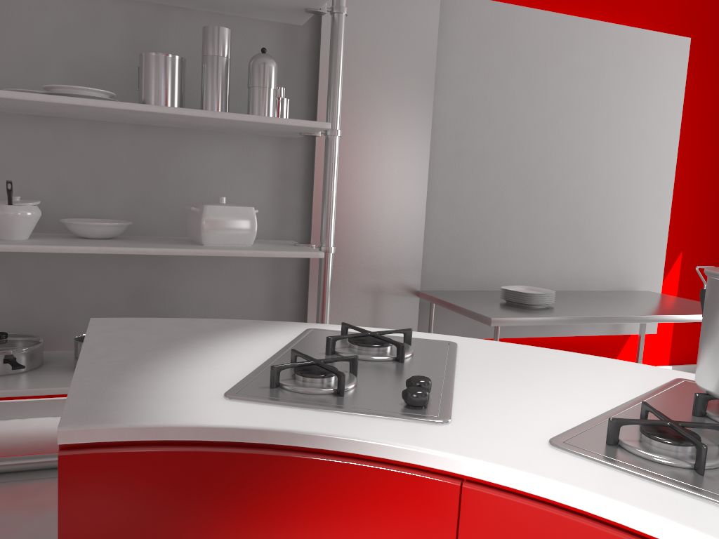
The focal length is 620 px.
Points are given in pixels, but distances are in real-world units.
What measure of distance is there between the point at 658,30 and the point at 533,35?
1205 mm

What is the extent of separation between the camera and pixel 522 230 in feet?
11.4

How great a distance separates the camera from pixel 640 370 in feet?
3.60

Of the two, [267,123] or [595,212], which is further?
[595,212]

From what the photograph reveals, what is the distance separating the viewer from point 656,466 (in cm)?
67

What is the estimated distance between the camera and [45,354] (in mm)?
2640

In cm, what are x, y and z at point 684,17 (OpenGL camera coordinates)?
(211, 164, -404)

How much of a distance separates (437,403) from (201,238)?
1.80 metres

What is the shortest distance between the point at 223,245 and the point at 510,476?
201 cm

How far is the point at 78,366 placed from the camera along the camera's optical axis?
0.93 meters

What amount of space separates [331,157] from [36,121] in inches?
48.8

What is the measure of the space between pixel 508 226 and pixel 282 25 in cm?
158

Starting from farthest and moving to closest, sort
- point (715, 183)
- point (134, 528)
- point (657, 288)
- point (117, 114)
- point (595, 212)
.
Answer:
point (715, 183) > point (657, 288) > point (595, 212) > point (117, 114) > point (134, 528)

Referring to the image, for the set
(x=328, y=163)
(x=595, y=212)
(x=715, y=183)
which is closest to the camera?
(x=328, y=163)

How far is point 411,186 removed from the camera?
3141 millimetres

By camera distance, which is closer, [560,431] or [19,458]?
[560,431]

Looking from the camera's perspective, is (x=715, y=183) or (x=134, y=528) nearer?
(x=134, y=528)

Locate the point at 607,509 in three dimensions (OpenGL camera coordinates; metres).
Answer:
(0.24, -0.23, -0.60)

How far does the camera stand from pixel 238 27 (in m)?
2.82

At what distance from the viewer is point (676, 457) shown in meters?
0.68

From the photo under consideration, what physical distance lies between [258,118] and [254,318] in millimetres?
1067

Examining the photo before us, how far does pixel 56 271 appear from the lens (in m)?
2.70

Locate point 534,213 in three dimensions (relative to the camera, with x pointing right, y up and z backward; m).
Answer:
(0.98, 0.32, -3.49)
